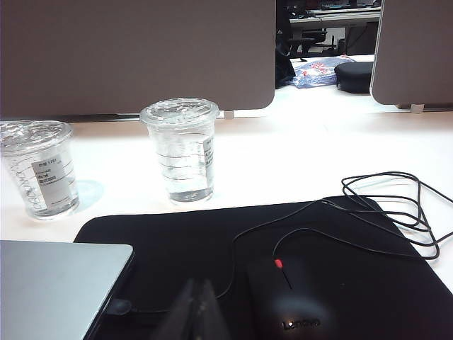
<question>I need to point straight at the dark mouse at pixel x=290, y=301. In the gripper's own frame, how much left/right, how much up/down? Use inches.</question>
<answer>right 2.1 / down 5.3</answer>
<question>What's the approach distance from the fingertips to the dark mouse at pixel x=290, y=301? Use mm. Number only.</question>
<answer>97</answer>
